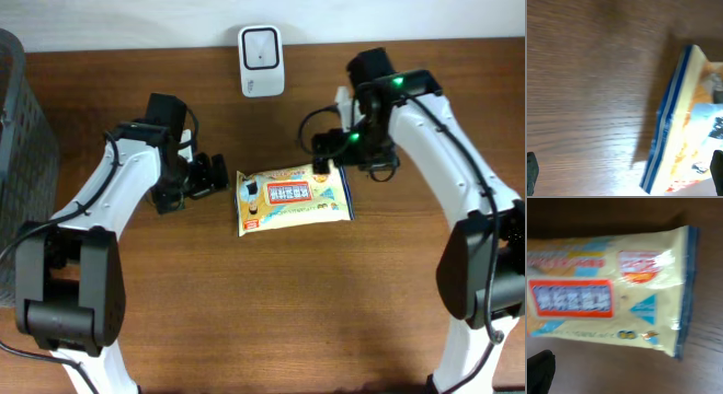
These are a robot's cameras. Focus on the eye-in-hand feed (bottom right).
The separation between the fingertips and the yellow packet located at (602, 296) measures 0.093 meters.
